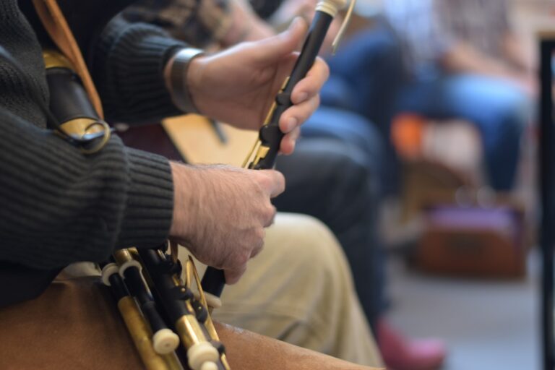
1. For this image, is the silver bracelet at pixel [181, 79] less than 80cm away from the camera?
no
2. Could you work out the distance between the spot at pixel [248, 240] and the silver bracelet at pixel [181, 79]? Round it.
about 32cm
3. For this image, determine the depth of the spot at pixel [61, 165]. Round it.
about 104cm
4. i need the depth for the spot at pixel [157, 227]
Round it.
about 108cm
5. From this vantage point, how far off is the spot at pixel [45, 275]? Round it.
about 109cm
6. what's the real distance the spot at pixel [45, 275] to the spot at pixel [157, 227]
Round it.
about 11cm
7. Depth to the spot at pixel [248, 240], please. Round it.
about 114cm
